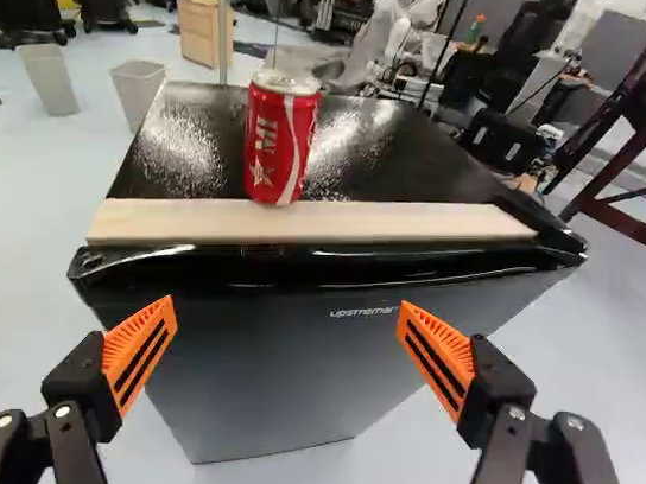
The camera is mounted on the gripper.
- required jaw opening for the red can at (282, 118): 2.0 inches
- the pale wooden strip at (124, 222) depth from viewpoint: 9.6 inches
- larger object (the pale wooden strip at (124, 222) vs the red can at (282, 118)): the pale wooden strip
